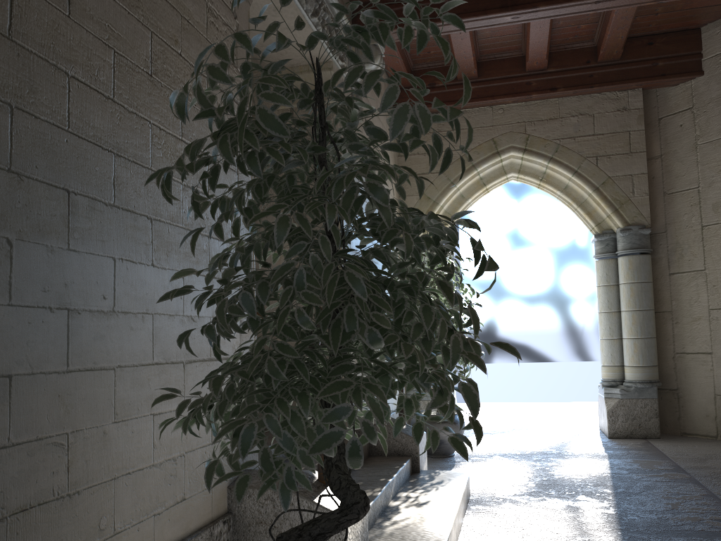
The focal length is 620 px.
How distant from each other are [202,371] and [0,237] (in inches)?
34.1

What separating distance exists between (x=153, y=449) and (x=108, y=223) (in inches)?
24.4

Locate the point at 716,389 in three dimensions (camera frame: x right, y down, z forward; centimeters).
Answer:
(283, 72, 496)

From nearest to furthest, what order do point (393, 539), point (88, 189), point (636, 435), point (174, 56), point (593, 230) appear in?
point (88, 189)
point (174, 56)
point (393, 539)
point (636, 435)
point (593, 230)

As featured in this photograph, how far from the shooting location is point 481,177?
18.8 feet

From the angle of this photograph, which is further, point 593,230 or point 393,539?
point 593,230

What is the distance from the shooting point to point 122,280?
1.61 metres

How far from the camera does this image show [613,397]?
17.2ft

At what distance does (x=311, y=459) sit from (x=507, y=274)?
643 centimetres

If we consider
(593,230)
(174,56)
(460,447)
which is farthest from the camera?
(593,230)

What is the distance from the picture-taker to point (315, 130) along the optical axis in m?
1.37

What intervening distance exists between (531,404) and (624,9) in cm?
491

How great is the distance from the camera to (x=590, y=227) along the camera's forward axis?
5540 millimetres

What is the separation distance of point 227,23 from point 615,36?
144 inches

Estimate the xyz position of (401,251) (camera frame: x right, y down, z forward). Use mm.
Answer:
(103, -122, 1565)

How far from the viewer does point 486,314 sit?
7.33m

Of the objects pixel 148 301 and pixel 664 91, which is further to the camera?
pixel 664 91

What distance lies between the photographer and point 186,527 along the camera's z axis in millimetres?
1854

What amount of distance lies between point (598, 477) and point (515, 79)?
3.41m

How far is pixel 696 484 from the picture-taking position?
11.5 ft

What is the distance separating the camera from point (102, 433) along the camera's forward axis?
150 centimetres

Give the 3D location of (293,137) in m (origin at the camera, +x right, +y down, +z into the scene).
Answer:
(-0.14, -0.34, 1.31)

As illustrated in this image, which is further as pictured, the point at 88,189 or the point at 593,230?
the point at 593,230
